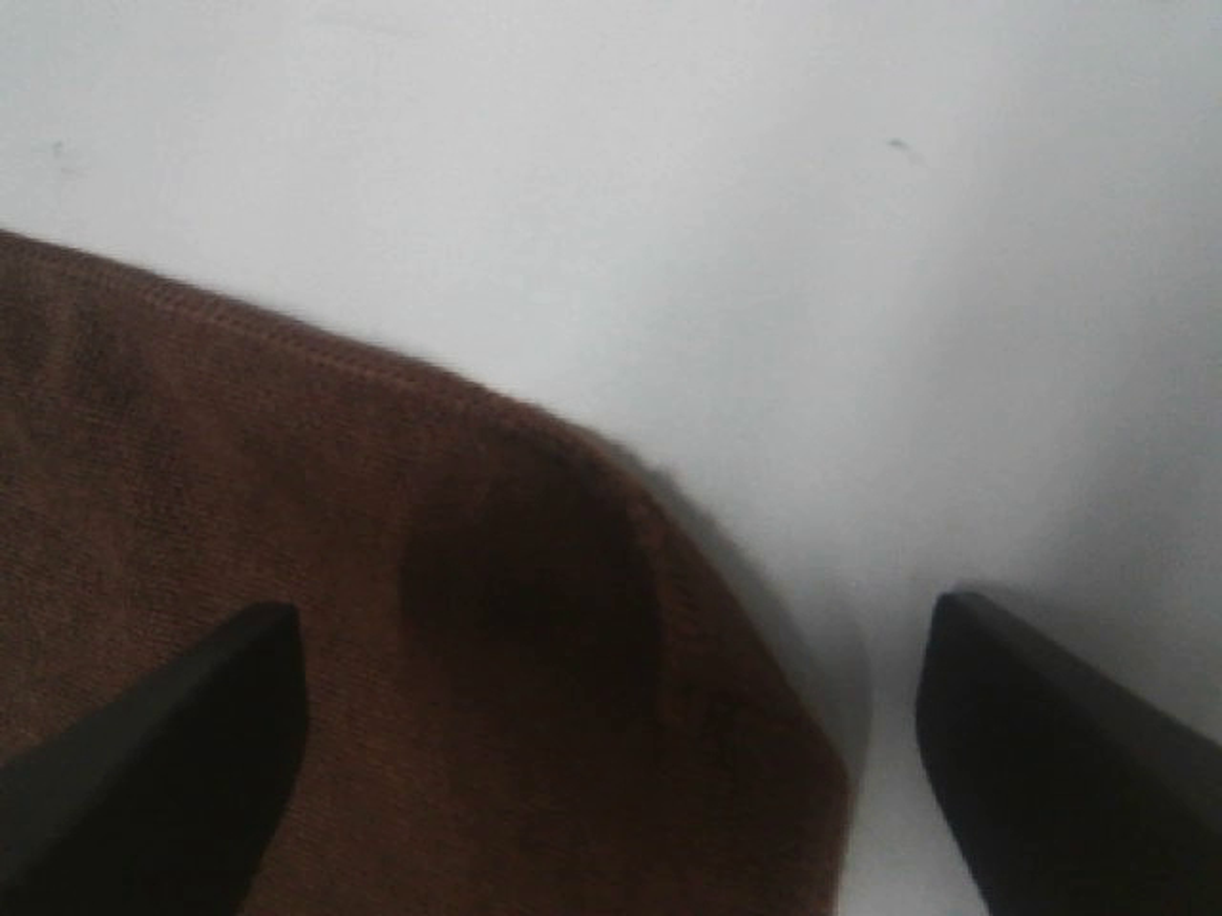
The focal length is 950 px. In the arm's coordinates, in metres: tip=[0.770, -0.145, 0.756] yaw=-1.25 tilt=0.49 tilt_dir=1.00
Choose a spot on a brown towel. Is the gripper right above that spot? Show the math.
Brown towel: at (558, 726)
Going straight down, the gripper lands at: (618, 668)
Error right in the image ≈ -0.008 m
Error up in the image ≈ -0.009 m
Image right, in the arm's axes = (cos(yaw), sin(yaw)) = (cos(-1.25), sin(-1.25)) = (0.315, -0.949)
Image up, in the arm's axes = (-sin(yaw), cos(yaw)) = (0.949, 0.315)
Move = error right × image right + error up × image up = -0.008 × (0.315, -0.949) + (-0.009) × (0.949, 0.315) = (-0.011, 0.005) m
New position = tip + move = (0.770, -0.145) + (-0.011, 0.005) = (0.759, -0.140) m
Length of the move = √((-0.011)² + 0.005²) = 0.012 m
Lined up (within 0.02 m)? 0.012 < 0.02, so yes
